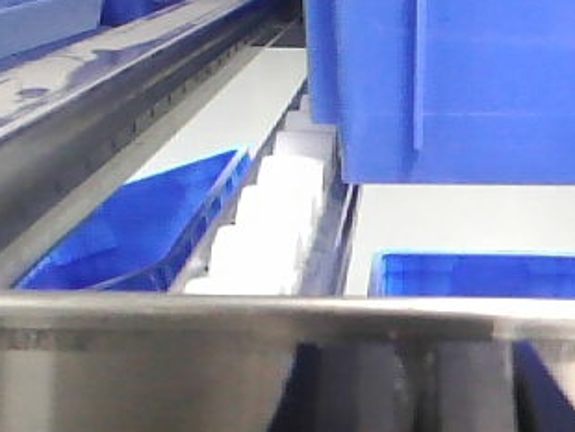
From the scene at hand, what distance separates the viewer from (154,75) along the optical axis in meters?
0.391

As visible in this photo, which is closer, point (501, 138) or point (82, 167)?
point (501, 138)

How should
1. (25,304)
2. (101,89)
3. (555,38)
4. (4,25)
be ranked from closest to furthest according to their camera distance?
(25,304) → (555,38) → (101,89) → (4,25)

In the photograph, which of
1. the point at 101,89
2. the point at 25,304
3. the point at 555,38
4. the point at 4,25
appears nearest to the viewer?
the point at 25,304

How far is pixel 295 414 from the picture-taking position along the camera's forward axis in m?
0.095

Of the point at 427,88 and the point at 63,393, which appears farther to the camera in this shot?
the point at 427,88

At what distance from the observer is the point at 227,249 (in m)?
0.270

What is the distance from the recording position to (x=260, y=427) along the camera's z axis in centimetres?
18.2

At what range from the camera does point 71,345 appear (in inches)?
6.64

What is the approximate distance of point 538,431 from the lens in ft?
0.291

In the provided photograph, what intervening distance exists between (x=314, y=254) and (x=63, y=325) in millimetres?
133

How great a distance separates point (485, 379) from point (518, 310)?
0.084 metres

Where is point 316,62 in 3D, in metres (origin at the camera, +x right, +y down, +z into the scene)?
(0.009, -0.050, 0.296)

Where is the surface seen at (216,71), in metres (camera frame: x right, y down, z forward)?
(-0.044, -0.090, 0.572)

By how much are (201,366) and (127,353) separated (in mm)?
14

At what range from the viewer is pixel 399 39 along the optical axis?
27.5 centimetres

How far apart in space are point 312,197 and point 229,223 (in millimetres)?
33

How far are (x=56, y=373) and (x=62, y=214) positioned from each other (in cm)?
21.3

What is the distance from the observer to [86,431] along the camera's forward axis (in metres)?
0.170

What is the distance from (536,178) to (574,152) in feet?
0.047

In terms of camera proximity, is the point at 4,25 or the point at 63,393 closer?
the point at 63,393

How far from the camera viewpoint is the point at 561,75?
0.890 ft

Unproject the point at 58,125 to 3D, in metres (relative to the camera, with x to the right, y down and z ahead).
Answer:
(-0.071, -0.029, 0.297)
